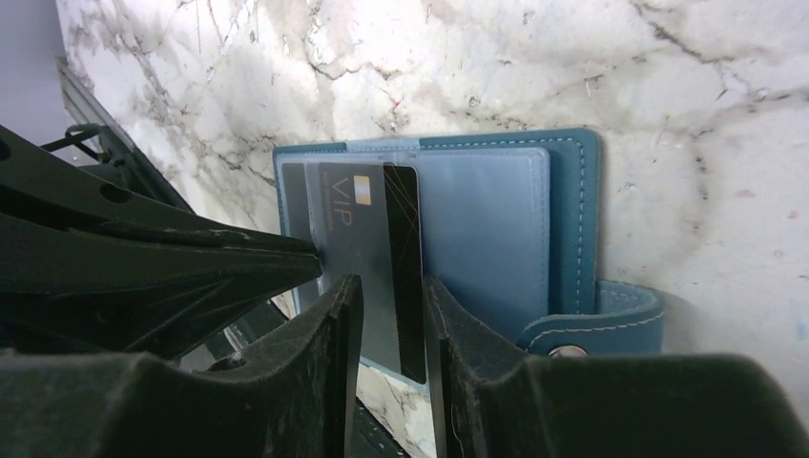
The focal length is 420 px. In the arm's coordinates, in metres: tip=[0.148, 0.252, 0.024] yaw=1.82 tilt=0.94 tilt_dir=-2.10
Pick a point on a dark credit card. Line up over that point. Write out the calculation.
Dark credit card: at (372, 247)
Going straight down, the gripper lands at: (407, 278)
Gap right in the image ≈ -0.019 m
Gap up in the image ≈ 0.008 m
Image right, in the arm's axes = (cos(yaw), sin(yaw)) = (cos(1.82), sin(1.82)) = (-0.247, 0.969)
Image up, in the arm's axes = (-sin(yaw), cos(yaw)) = (-0.969, -0.247)
Move = gap right × image right + gap up × image up = -0.019 × (-0.247, 0.969) + 0.008 × (-0.969, -0.247) = (-0.003, -0.020) m
New position = tip + move = (0.148, 0.252) + (-0.003, -0.020) = (0.145, 0.232) m
Distance to move = √((-0.003)² + (-0.020)²) = 0.02022 m
Lined up to begin with (within 0.02 m)? 0.02022 ≥ 0.02, so no
